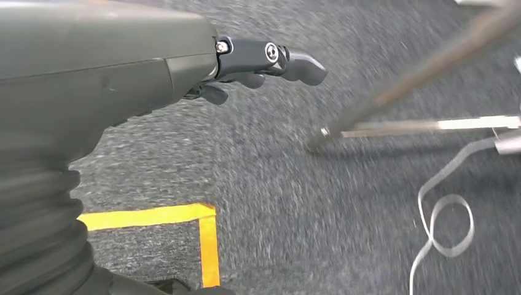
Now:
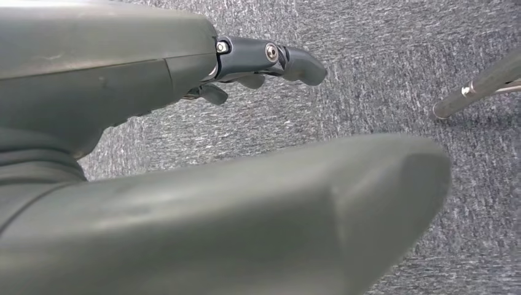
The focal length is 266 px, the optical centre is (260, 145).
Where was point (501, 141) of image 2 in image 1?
[348, 171]
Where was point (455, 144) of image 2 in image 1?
[319, 170]
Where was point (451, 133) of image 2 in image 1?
[317, 162]
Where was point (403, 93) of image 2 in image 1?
[286, 125]
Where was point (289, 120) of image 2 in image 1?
[188, 138]
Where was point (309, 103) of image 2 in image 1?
[209, 124]
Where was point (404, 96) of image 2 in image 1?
[286, 128]
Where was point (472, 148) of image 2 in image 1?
[329, 174]
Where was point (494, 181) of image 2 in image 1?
[341, 201]
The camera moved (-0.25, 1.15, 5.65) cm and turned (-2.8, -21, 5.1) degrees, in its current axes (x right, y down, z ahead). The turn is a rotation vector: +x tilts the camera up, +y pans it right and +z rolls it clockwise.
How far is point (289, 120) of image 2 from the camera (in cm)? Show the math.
In image 1: (188, 138)
Lens distortion: small
Corrected for the turn = (188, 138) rotated by (2.8, 21, -5.1) degrees = (286, 127)
Disparity in y = 127 - 120 = 7 px, too small to triangulate
Depth: about 58.4 cm
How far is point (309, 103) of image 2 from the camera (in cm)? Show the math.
In image 1: (209, 124)
Lens distortion: small
Corrected for the turn = (209, 124) rotated by (2.8, 21, -5.1) degrees = (305, 111)
Disparity in y = 111 - 103 = 8 px, too small to triangulate
Depth: about 58.3 cm
